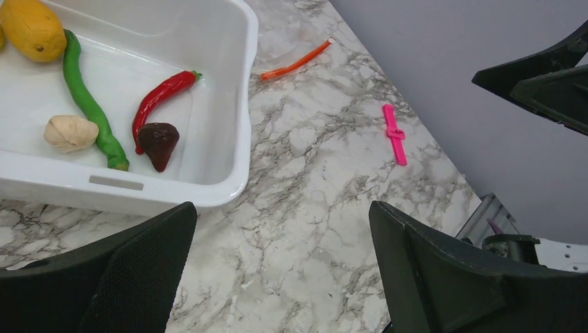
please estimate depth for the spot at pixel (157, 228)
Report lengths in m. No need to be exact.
0.11 meters
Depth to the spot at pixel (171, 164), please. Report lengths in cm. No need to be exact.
41 centimeters
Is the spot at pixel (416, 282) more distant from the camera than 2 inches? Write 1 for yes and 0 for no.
1
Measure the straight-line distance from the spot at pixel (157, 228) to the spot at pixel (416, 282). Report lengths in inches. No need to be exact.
4 inches
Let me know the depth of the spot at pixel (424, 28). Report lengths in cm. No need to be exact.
74 centimeters
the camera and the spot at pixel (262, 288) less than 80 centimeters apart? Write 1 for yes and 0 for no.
1
